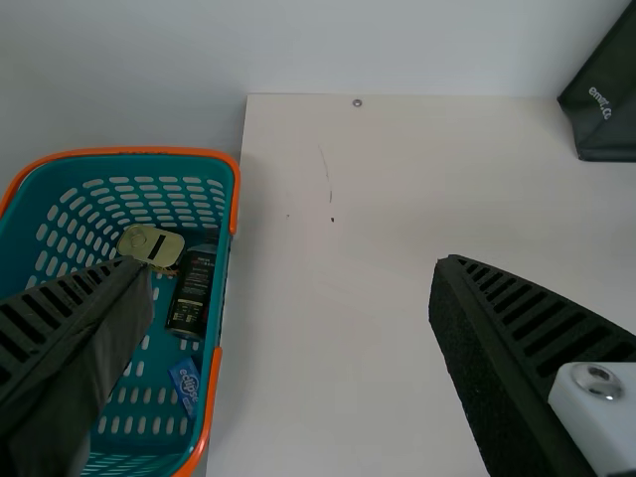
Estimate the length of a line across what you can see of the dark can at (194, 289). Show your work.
Actual size ~ 12.3 cm
Edge pixels: (183, 337), (204, 250)
Size in the image = sqrt((204 - 183)**2 + (337 - 250)**2) = 89 px
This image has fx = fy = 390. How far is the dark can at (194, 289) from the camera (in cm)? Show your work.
Distance from the camera = focal length * actual size / size in the image = 390 * 12.3 / 89 = 53.9 cm
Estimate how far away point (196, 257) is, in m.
0.557
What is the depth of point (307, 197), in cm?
52.0
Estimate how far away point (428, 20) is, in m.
0.497
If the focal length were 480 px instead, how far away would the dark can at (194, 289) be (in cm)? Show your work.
Distance from the camera = focal length * actual size / size in the image = 480 * 12.3 / 89 = 66.3 cm
